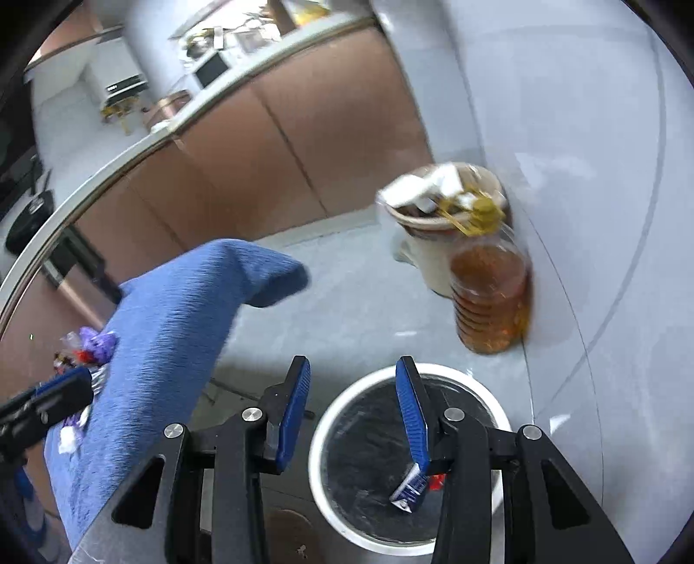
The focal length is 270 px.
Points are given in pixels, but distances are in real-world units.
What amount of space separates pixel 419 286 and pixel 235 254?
0.542m

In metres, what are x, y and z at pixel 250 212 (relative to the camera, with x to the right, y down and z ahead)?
(-0.432, -0.351, 1.040)

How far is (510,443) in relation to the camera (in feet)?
0.202

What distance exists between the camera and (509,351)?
52.1 cm

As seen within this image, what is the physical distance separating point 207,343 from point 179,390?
6.5 cm

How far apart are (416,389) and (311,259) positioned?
98.1cm

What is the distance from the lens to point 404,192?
55.2cm

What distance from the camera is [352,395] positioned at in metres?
0.327

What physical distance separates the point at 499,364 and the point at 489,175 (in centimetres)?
42.0

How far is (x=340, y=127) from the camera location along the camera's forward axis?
730 mm

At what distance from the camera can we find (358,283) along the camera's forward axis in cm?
84.6

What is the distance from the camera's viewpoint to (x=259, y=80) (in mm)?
609

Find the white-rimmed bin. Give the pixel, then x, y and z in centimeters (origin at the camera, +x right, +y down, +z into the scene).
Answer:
(319, 443), at (-4.2, 18.4, 29.9)

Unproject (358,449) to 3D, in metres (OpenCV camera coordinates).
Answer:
(0.009, 0.225, 0.349)

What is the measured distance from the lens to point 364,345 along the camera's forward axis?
69.0 cm

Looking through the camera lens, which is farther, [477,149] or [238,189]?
[238,189]

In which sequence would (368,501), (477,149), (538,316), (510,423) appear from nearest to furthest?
(368,501)
(538,316)
(510,423)
(477,149)

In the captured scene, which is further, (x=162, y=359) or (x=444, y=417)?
(x=162, y=359)
